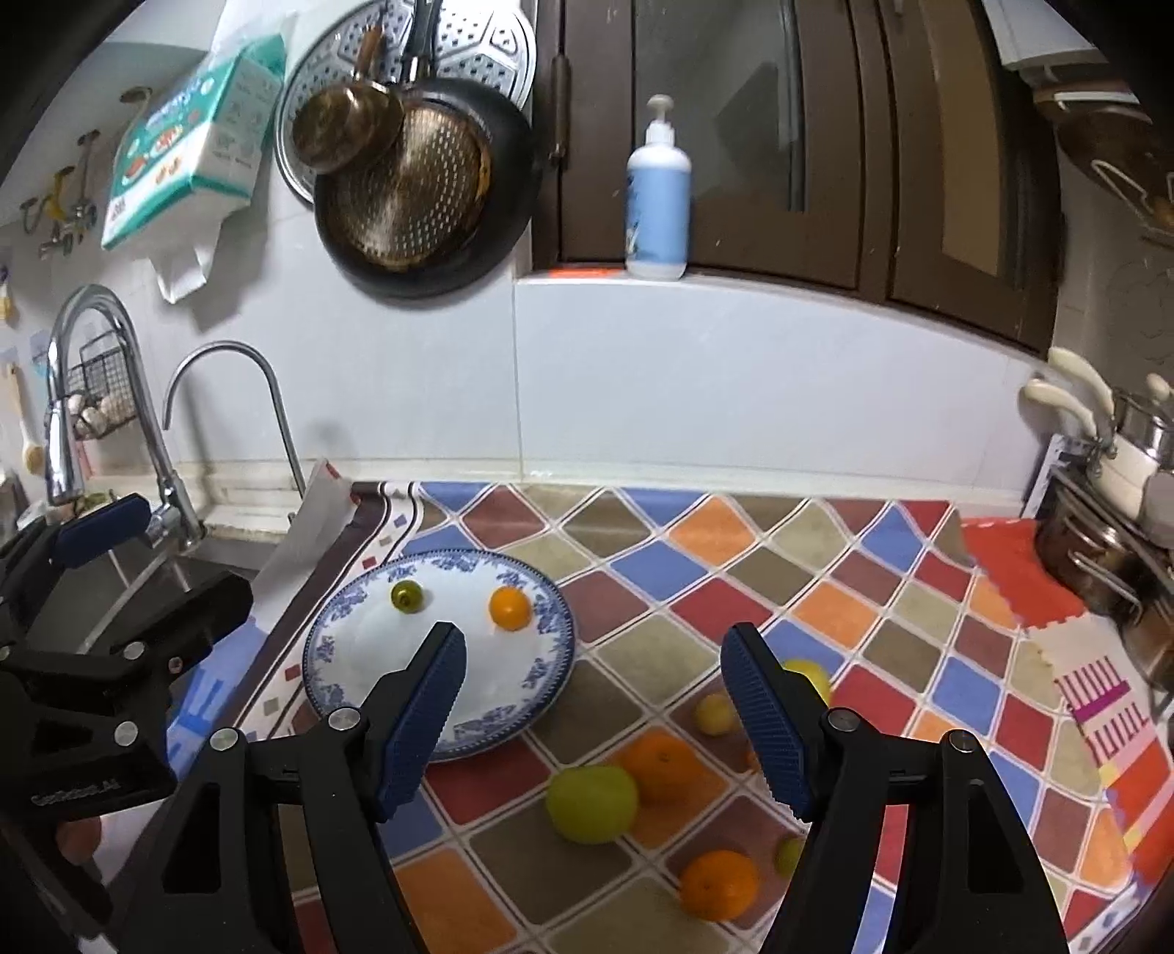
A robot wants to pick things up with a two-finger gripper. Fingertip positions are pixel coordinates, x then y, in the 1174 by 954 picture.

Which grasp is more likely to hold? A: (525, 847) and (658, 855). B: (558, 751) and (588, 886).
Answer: B

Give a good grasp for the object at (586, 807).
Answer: [[528, 811], [656, 813]]

